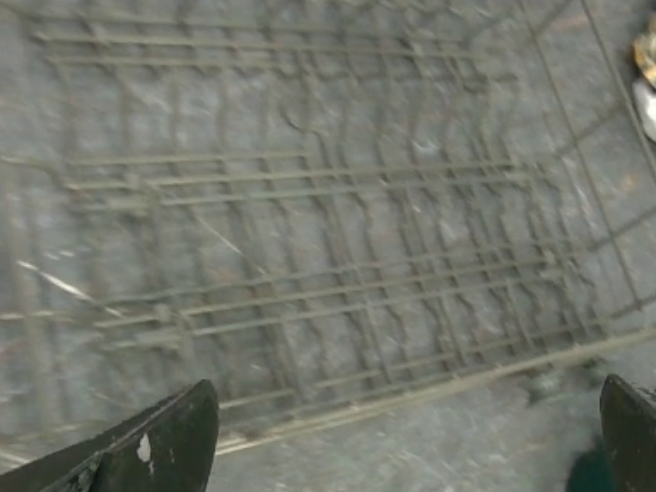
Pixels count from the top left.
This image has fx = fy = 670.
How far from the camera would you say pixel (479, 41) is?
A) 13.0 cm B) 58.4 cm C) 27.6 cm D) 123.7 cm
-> B)
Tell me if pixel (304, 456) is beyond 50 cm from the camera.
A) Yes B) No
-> B)
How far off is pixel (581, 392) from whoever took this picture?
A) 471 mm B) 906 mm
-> A)
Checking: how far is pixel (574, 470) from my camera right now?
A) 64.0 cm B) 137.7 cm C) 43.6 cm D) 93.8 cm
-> C)
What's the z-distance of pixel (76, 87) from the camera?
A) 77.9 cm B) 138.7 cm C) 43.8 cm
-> C)
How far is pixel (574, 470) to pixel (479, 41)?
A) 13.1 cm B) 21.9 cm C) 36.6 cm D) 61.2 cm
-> C)
